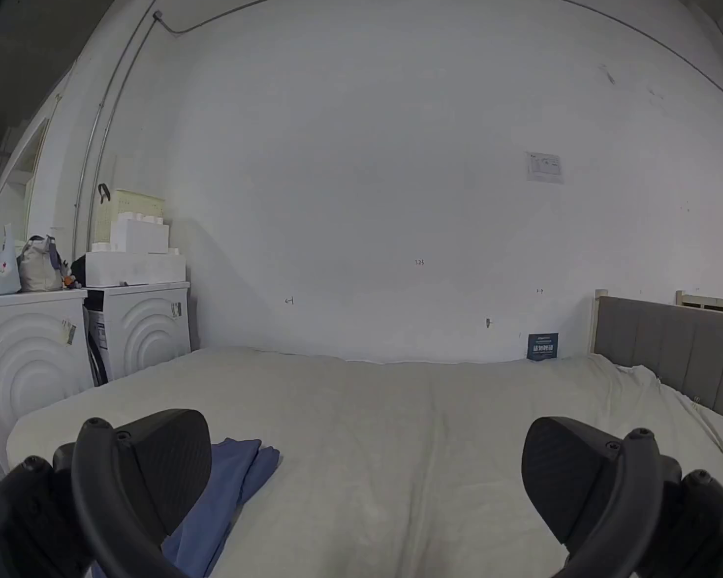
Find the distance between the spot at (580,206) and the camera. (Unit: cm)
111.8 cm
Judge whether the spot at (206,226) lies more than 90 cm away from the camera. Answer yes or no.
yes
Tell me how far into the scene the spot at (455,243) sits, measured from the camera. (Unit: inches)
48.8 in
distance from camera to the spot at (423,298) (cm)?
127.2 cm
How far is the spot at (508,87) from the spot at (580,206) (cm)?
77.0 cm
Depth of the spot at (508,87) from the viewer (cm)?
114.0 cm
